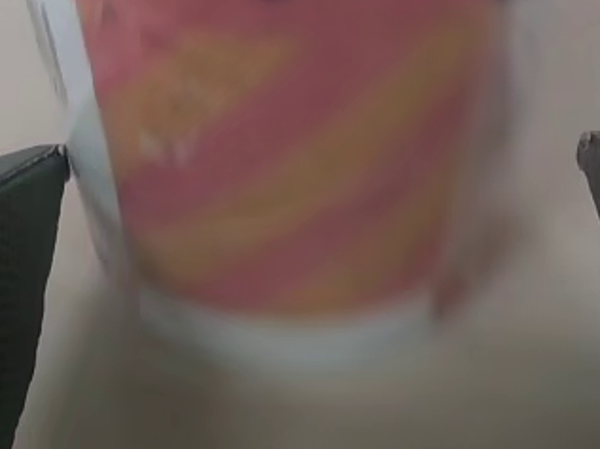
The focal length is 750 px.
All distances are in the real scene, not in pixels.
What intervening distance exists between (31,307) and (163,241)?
17mm

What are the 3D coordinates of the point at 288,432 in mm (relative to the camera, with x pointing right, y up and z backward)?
(-1, -26, -97)

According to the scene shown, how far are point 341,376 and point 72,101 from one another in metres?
0.05

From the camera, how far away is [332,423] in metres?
0.10

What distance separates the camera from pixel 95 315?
0.351ft

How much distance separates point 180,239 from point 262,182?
1.3 centimetres

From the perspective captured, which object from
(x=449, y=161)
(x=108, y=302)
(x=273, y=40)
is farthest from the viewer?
(x=108, y=302)

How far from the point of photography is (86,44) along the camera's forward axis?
0.07m

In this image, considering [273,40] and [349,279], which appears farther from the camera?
[349,279]

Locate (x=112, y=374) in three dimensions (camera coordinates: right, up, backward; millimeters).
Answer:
(-25, -20, -101)

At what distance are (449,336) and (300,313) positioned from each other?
2.2 cm

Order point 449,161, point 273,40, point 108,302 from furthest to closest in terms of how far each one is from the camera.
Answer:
point 108,302 > point 449,161 > point 273,40

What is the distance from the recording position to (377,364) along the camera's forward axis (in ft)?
0.34

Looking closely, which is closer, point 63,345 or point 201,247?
point 201,247

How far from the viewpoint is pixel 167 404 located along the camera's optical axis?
9.9 centimetres

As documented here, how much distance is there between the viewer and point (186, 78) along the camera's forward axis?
67 mm

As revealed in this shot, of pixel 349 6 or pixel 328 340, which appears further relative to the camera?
pixel 328 340

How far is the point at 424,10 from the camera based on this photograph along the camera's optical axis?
0.222 feet

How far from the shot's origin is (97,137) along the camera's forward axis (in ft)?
0.25

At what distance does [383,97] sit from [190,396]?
0.05 metres

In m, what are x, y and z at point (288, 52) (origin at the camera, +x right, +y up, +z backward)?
(-0.001, 0.015, -0.065)

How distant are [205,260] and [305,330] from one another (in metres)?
0.02

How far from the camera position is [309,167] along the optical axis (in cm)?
7.5
